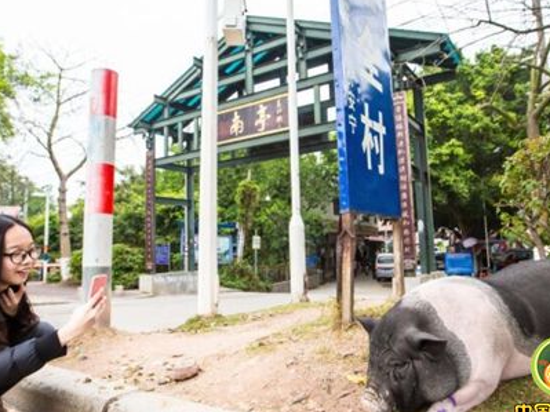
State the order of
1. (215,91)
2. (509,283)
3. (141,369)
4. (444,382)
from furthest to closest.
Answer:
(215,91)
(141,369)
(509,283)
(444,382)

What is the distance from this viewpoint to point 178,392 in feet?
7.63

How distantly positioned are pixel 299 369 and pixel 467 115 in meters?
19.1

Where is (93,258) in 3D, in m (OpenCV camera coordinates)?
(-1.50, 0.43, 3.54)

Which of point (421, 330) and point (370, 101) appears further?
point (370, 101)

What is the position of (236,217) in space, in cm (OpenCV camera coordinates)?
(-168, 47, 1895)

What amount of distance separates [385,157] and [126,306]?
6.40m

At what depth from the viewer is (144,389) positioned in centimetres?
235

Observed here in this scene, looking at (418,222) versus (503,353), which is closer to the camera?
(503,353)

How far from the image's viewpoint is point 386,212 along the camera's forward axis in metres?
3.33

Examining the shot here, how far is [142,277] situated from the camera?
41.3 ft

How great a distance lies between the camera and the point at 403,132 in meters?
8.99

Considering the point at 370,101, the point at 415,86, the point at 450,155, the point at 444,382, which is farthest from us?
the point at 450,155

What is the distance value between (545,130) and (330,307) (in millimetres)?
12036

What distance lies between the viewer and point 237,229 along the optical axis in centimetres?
1918

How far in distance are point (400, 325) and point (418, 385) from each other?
0.21 metres

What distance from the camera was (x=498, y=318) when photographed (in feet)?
6.13

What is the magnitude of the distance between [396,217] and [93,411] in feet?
7.98

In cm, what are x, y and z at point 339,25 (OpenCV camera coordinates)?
(44, -124, 313)

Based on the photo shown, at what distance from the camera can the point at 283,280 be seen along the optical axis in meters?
17.8

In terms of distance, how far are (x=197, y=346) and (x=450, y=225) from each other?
24.7m

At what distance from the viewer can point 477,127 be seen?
1876 cm

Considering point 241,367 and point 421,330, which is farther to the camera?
point 241,367
